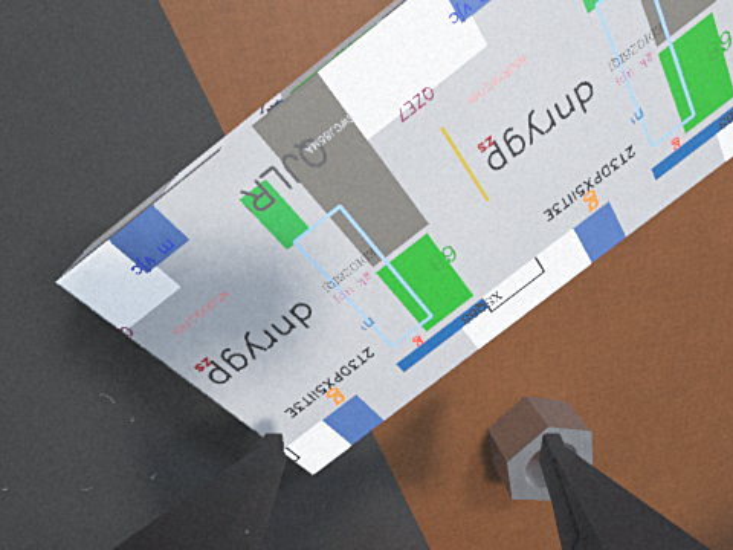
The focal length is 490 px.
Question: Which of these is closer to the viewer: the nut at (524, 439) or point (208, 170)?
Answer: point (208, 170)

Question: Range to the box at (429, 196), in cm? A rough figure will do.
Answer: about 13 cm

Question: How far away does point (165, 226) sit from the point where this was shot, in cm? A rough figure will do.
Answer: about 12 cm

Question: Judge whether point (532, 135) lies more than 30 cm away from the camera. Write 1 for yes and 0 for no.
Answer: 0

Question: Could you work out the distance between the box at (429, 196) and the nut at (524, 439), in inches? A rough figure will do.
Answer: about 5 in

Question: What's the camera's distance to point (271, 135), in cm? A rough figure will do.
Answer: about 12 cm

